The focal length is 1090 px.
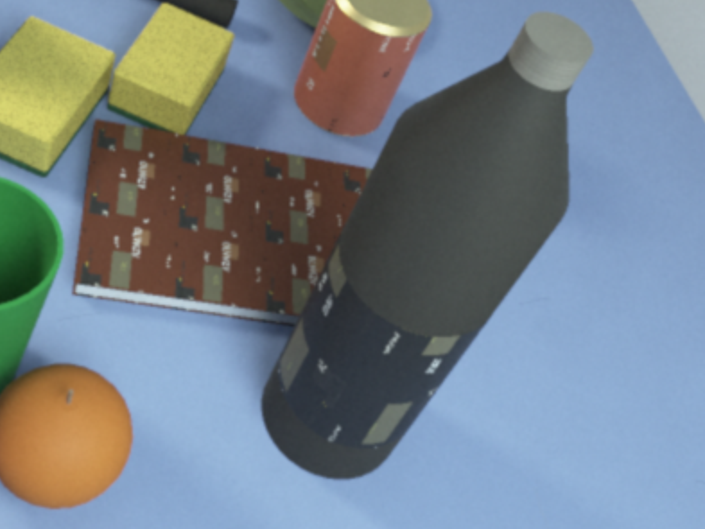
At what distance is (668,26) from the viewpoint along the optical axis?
1.037m

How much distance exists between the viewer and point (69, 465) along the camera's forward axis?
0.538 m

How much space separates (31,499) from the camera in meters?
0.549

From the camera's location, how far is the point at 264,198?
0.752 m

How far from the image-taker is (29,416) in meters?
0.539

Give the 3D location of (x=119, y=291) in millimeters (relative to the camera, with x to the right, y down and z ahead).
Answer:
(-145, 17, 671)

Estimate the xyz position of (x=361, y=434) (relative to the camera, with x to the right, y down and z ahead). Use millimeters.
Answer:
(5, 94, 610)

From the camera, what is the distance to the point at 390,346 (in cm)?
54.6

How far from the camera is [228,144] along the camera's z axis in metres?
0.773

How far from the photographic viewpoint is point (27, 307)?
0.532 metres

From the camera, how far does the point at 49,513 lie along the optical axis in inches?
22.87

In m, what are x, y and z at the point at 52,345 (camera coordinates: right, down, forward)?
(-0.179, 0.048, 0.643)
